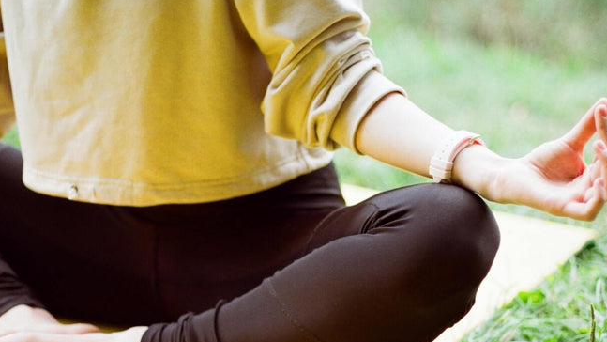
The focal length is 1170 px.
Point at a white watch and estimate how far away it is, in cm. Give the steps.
Pixel: (450, 154)
Edge pixels: (432, 178), (469, 132)
Size in the image = sqrt((469 - 432)^2 + (178 - 132)^2) = 59 px
Physical size ≈ 6.0 cm
Distance = focal length * physical size / size in the image = 1170 * 6.0 / 59 = 119.0 cm
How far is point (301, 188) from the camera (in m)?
1.369
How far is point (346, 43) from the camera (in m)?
1.216
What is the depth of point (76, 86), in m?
1.298
